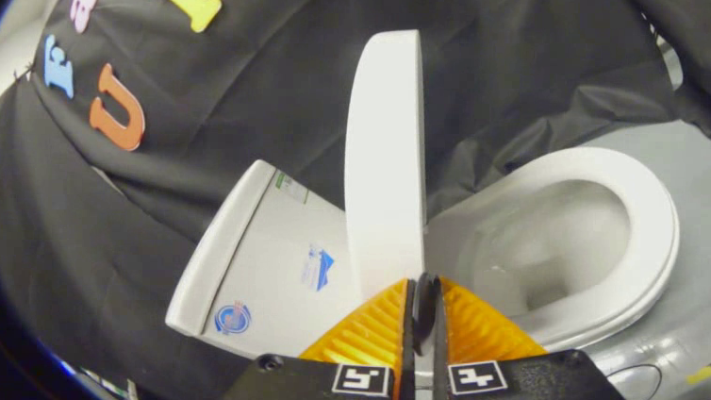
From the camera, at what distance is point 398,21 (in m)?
0.408

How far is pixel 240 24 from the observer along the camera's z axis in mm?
407

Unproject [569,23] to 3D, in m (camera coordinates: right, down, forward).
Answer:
(0.384, -0.376, 0.366)

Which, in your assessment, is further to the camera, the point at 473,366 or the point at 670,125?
the point at 670,125

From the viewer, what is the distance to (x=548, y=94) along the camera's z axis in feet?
1.556

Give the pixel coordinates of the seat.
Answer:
(640,232)

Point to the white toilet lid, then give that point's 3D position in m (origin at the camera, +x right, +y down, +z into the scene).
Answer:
[384, 157], at (0.013, -0.022, 0.133)

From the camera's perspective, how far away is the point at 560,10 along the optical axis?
35.2 centimetres

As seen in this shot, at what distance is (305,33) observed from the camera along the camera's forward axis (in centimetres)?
42.4

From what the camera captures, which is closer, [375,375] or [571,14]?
[375,375]

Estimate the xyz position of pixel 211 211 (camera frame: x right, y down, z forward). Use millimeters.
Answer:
(-342, 42, 660)

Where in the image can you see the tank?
(254, 260)

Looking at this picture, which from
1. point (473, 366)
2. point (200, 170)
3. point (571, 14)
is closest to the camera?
point (473, 366)

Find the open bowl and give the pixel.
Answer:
[555,251]

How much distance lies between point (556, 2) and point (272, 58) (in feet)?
1.755

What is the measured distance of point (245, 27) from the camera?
412 mm

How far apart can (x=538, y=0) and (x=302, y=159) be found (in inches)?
22.44

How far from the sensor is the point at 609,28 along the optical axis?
34.3 centimetres

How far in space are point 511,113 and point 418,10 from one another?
0.289 metres

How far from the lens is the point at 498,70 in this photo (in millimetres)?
454

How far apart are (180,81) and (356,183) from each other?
1.770 ft
